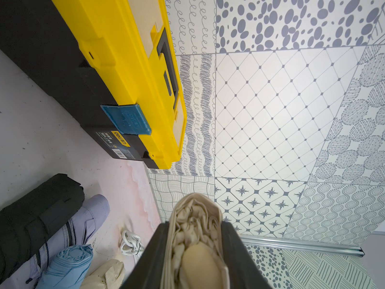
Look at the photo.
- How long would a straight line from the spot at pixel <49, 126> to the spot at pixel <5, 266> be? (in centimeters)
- Estimated: 18 centimeters.
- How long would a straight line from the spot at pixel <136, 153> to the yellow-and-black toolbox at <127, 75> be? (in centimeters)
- Estimated: 21 centimeters.
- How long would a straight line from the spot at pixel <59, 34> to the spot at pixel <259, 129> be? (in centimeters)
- Estimated: 49 centimeters.
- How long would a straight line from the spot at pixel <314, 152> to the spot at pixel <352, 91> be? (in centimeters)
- Estimated: 20 centimeters.
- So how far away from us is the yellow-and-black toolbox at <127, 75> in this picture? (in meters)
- 0.20 meters or so.
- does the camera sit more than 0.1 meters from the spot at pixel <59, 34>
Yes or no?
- yes
